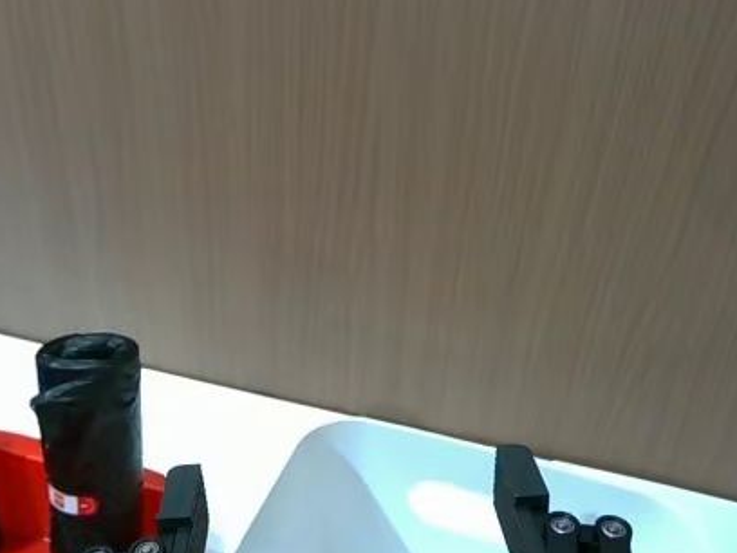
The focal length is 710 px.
Query: From this vantage point, how far off is the surface at [483, 440]?
[a] 80.6 cm
[b] 35.8 cm
[c] 23.9 cm
[d] 53.7 cm
Result: [d] 53.7 cm
Query: What depth would a depth sensor at the camera report for the surface at [521, 393]?
[a] 50.9 cm
[b] 15.7 cm
[c] 28.2 cm
Result: [a] 50.9 cm
Query: is the camera less than 63 cm away from the surface at [669, 103]
[a] Yes
[b] No
Result: [a] Yes
Query: Can you measure the surface at [403, 385] to the surface at [483, 440]?
[a] 13.1 cm
[b] 4.0 cm
[c] 7.2 cm
[d] 2.2 cm
Result: [c] 7.2 cm
Query: Does the camera see the surface at [129, 302] from a shorter distance than the surface at [109, 84]?
[a] Yes
[b] No
Result: [b] No
Query: What's the depth of the surface at [515, 541] in this frame?
[a] 6.8 cm
[b] 14.7 cm
[c] 3.1 cm
Result: [b] 14.7 cm
